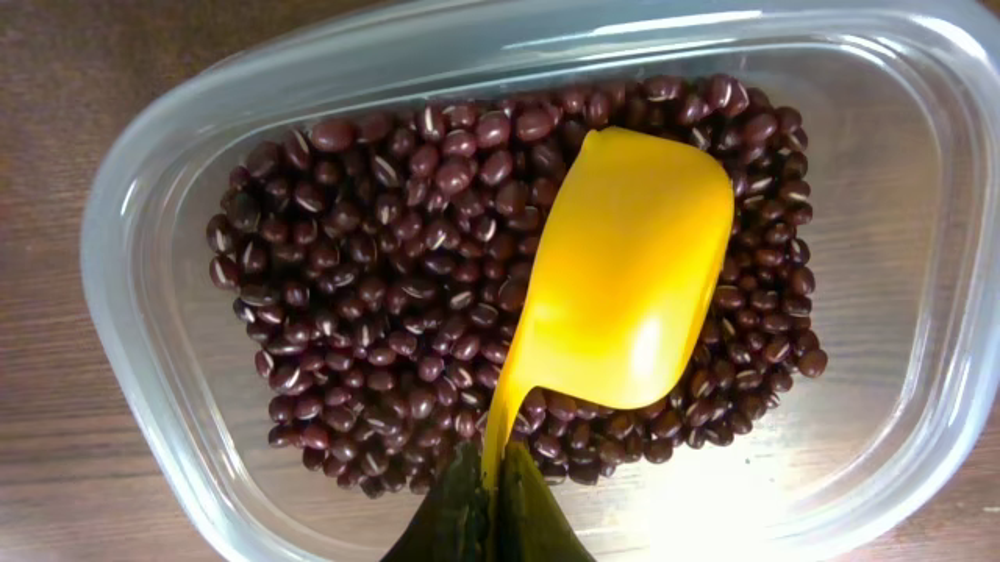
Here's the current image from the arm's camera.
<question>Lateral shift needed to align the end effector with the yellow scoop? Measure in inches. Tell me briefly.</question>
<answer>Close to 1.0 in right.</answer>
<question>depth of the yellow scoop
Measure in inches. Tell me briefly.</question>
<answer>Roughly 3.9 in.</answer>
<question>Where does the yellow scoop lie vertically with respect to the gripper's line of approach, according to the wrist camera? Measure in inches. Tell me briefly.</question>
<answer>Roughly 1.4 in up.</answer>
